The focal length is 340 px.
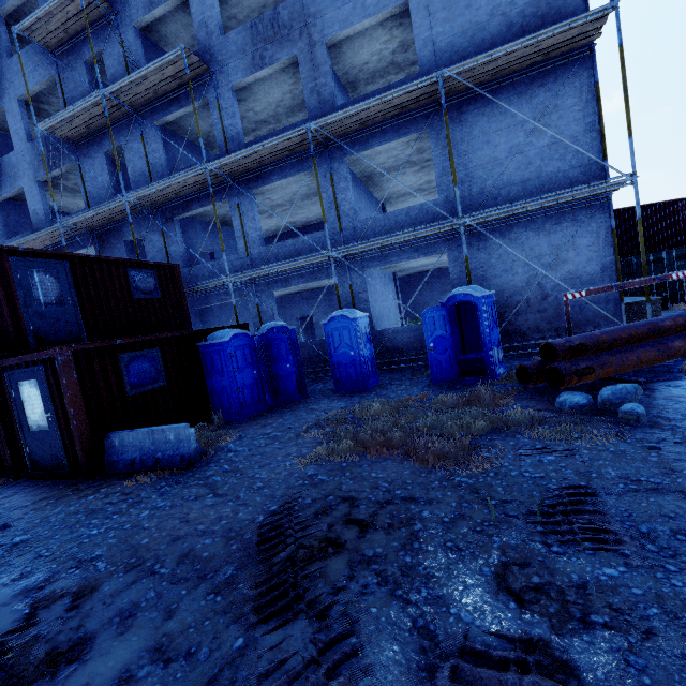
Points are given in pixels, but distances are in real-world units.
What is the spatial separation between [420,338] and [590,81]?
8.69 meters

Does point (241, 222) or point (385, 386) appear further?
point (241, 222)

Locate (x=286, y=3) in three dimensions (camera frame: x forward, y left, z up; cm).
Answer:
(1213, 199, 1200)

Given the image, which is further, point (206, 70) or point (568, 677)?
point (206, 70)

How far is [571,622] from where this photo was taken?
229cm

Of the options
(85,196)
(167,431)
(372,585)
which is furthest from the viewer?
(85,196)

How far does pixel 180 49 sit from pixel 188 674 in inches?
635

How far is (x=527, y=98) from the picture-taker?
10188 millimetres

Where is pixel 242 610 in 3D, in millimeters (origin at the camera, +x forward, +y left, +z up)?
(2906, 849, -2266)

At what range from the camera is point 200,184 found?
1353cm

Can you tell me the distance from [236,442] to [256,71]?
1348 cm

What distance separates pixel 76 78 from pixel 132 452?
18.6 metres

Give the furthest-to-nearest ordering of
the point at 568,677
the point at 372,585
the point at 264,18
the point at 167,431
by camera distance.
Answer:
the point at 264,18 > the point at 167,431 > the point at 372,585 > the point at 568,677

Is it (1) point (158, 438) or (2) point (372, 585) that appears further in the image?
(1) point (158, 438)

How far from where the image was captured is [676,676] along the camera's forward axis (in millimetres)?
1895

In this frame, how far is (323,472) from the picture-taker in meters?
5.16

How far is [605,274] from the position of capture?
10.1 metres

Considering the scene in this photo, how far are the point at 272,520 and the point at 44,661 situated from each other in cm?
211

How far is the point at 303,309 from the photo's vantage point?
22.2m

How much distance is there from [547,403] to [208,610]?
6112mm

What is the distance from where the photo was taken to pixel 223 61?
13.2 m

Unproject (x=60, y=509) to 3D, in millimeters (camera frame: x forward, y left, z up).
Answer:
(5500, 4529, -2673)

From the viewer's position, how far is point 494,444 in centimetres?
507
